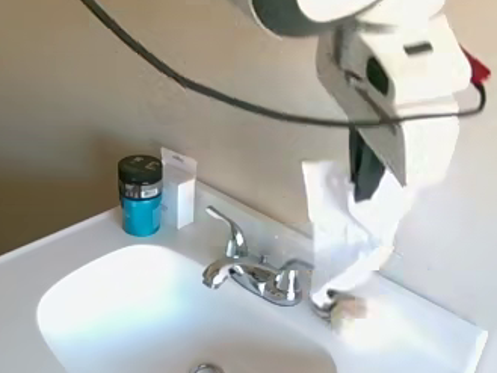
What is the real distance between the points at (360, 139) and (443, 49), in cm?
13.7
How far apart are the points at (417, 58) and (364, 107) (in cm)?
8.8
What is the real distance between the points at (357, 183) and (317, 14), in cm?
24.5
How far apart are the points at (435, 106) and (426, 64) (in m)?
0.033
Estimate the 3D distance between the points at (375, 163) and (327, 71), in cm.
10.6
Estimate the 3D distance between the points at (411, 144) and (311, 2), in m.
0.141
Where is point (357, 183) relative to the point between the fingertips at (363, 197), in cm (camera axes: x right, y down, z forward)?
-1.2, -1.2, -2.0
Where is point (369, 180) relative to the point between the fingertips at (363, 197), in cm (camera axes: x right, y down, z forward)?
-0.4, -1.4, -3.4
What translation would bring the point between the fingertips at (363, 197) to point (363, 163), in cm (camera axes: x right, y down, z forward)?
-1.5, -2.9, -4.8
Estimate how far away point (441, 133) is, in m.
0.456
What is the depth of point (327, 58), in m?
0.580
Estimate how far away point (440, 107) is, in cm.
44.8
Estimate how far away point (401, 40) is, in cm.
44.8
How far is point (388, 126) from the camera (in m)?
0.488
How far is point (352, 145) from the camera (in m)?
0.591
